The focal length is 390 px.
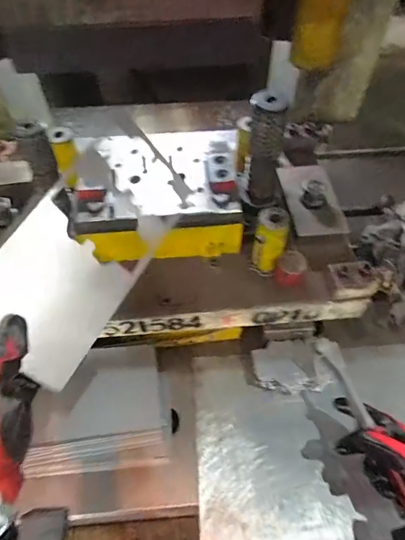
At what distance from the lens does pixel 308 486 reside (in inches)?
21.03

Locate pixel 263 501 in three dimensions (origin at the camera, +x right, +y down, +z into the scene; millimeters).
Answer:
(81, 310, 524)

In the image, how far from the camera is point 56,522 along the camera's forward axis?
28.0cm

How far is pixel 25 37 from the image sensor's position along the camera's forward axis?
1.080ft

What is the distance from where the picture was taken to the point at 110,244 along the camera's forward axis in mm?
548

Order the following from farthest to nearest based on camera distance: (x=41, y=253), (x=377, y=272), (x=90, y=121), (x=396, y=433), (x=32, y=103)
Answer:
(x=90, y=121)
(x=32, y=103)
(x=377, y=272)
(x=396, y=433)
(x=41, y=253)

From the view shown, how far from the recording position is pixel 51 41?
33.6cm

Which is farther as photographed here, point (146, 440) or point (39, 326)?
point (146, 440)

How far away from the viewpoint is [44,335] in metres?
0.355

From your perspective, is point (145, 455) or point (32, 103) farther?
point (32, 103)

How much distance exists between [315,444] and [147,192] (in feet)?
1.437

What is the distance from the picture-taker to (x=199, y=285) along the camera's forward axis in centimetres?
57.2

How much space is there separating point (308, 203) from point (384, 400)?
0.339 m

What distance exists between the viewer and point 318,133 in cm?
71.6

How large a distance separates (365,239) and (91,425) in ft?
1.982

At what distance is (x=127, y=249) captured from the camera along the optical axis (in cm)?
55.9

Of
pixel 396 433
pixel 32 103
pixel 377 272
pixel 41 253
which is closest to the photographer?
pixel 41 253

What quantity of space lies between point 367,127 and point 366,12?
0.371m

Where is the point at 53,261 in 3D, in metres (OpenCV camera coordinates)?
(-0.136, -0.007, 0.357)

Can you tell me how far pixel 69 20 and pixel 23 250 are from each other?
0.196m

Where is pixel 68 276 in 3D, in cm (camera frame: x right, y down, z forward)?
(-12.5, 0.6, 36.5)

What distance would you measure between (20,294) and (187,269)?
269 millimetres

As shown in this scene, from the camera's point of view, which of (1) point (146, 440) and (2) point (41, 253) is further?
(1) point (146, 440)
